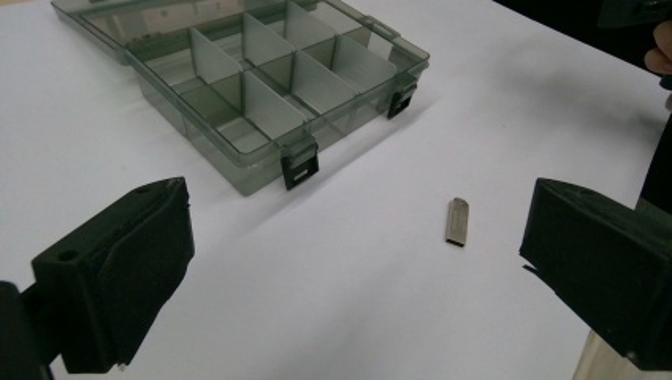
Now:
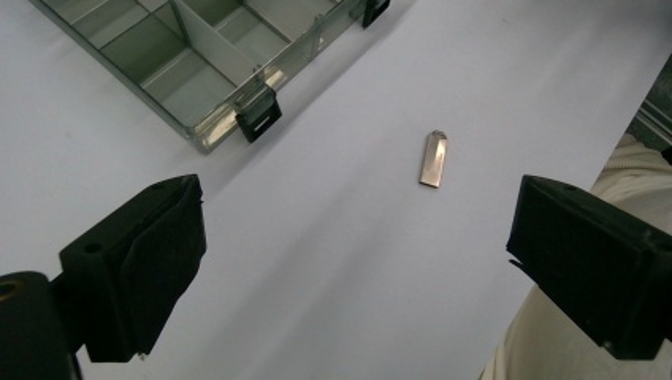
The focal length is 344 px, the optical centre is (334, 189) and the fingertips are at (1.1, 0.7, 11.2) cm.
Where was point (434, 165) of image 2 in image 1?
[458, 225]
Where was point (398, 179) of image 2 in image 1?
[425, 236]
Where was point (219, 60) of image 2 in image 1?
[268, 125]
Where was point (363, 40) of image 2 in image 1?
[388, 127]
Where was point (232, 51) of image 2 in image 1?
[287, 109]
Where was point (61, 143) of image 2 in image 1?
[115, 174]
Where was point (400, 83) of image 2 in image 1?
[421, 160]
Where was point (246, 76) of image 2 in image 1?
[297, 124]
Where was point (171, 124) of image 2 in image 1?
[221, 163]
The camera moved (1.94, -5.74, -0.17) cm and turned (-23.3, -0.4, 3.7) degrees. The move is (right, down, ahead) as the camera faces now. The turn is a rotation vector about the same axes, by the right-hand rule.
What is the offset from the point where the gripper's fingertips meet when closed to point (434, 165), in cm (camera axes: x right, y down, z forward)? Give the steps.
In image 1: (458, 225)
Lens distortion: small
Without the rotation = (458, 225) rotated by (23.3, 0.4, -3.7) degrees = (464, 73)
Shift in y = 73 − 165 = -92 px
Pixels from centre = 73 − 189 = -116 px
Depth = (focal length × move down − pixels from centre × move ahead) / shift = (344 × (-5.74) − (-116) × (-0.17)) / (-92) = (-1974.56 − 19.72) / (-92) = -1994.28 / (-92) = 21.7 cm
Right of the camera = (x − centre x) × depth / focal length = (434 − 334) × 21.7 / 344 = 6.3 cm
Down from the camera = (y − centre y) × depth / focal length = (165 − 189) × 21.7 / 344 = -1.5 cm
Offset = (right, down, depth) − fingertips = (6.3, -1.5, 21.7) − (1.1, 0.7, 11.2) = (5.2, -2.2, 10.5) cm
If I closed now, would that point be between the fingertips? no
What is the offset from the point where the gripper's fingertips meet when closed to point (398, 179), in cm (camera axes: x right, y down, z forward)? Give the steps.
In image 1: (425, 236)
Lens distortion: small
Without the rotation = (425, 236) rotated by (23.3, 0.4, -3.7) degrees = (429, 87)
Shift in y = 87 − 179 = -92 px
Pixels from centre = 87 − 189 = -102 px
Depth = (focal length × move down − pixels from centre × move ahead) / shift = (344 × (-5.74) − (-102) × (-0.17)) / (-92) = (-1974.56 − 17.34) / (-92) = -1991.9 / (-92) = 21.7 cm
Right of the camera = (x − centre x) × depth / focal length = (398 − 334) × 21.7 / 344 = 4.0 cm
Down from the camera = (y − centre y) × depth / focal length = (179 − 189) × 21.7 / 344 = -0.6 cm
Offset = (right, down, depth) − fingertips = (4.0, -0.6, 21.7) − (1.1, 0.7, 11.2) = (2.9, -1.3, 10.5) cm
If I closed now, would that point be between the fingertips? no
